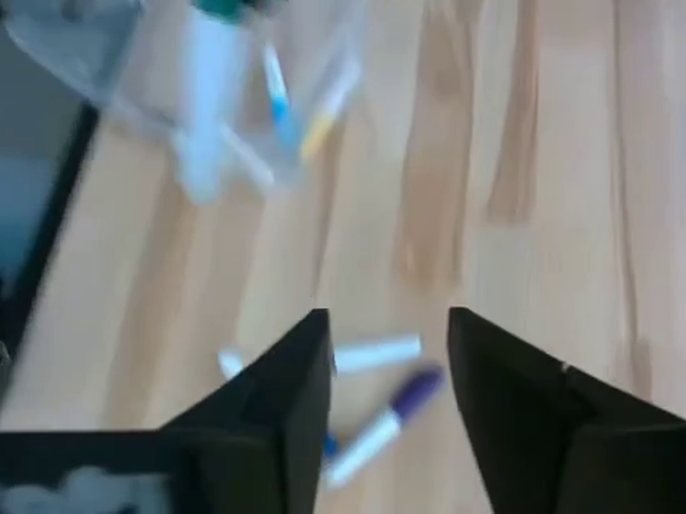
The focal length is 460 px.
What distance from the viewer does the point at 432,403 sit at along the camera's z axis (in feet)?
0.872

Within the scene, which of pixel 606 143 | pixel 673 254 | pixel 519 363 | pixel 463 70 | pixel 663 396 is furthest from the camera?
pixel 463 70

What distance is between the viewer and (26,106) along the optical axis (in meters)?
0.370

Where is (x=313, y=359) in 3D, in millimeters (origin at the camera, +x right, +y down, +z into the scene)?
(-5, 17, 80)

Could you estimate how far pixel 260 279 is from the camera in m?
0.301

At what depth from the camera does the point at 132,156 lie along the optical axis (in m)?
0.340

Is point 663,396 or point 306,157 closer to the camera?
point 663,396

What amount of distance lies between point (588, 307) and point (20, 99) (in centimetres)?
44.3

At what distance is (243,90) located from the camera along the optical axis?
1.139 ft

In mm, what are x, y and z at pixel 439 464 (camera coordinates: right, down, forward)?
(53, 115, 255)

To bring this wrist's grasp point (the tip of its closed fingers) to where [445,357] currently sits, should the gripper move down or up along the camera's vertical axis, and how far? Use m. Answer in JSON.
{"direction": "down", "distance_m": 0.041}

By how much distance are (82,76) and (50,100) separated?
0.056 m

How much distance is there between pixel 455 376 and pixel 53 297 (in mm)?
303

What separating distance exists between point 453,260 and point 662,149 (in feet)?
0.521

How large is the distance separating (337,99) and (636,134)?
0.668ft

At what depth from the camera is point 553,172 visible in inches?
11.85

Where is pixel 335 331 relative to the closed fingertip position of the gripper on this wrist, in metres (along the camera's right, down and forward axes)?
(-0.018, 0.028, 0.176)

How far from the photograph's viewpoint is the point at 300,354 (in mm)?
80

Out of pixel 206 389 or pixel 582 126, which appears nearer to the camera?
pixel 206 389

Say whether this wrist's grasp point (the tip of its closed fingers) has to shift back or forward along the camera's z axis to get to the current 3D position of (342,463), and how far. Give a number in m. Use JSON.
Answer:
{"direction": "forward", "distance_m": 0.146}

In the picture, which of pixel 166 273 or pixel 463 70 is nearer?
pixel 166 273

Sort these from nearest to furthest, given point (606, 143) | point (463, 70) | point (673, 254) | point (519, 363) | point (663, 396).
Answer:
point (519, 363), point (663, 396), point (673, 254), point (606, 143), point (463, 70)

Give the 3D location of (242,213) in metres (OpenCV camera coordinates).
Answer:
(-0.068, -0.029, 0.316)

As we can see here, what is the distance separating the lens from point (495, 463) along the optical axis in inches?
3.17

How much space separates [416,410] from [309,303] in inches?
3.55

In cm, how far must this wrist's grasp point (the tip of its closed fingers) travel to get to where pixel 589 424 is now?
5.5

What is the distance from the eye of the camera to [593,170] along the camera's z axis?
0.298 meters
